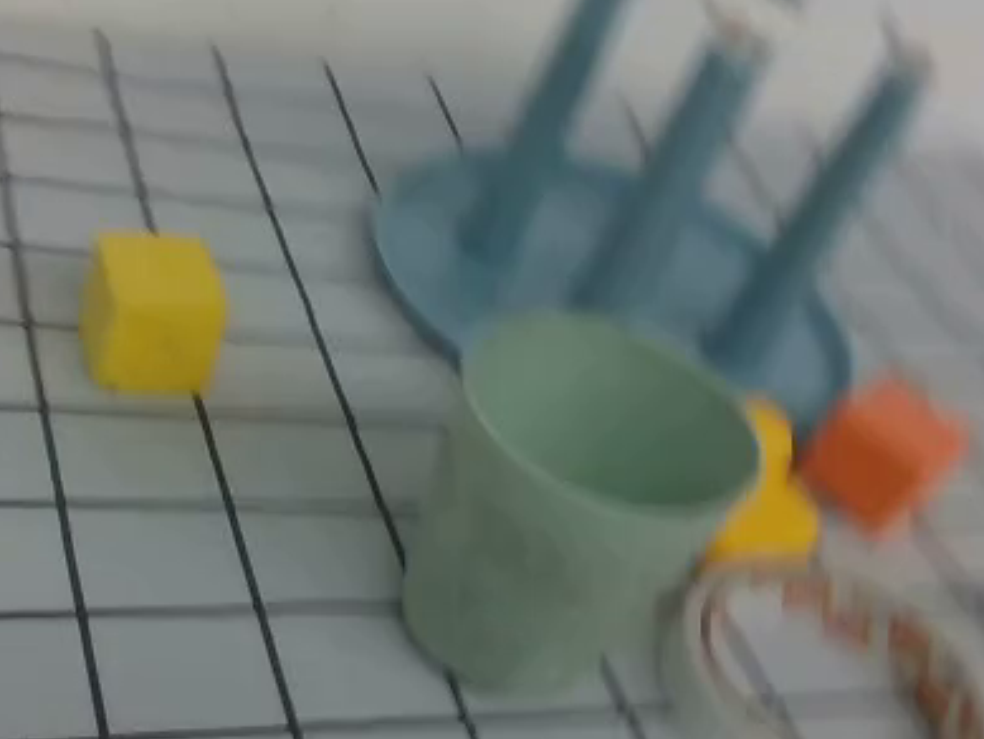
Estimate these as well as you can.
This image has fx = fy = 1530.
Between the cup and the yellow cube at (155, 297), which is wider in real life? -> cup
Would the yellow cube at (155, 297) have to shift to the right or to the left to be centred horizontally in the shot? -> right
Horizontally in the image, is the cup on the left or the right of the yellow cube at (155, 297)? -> right
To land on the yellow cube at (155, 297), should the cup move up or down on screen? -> up
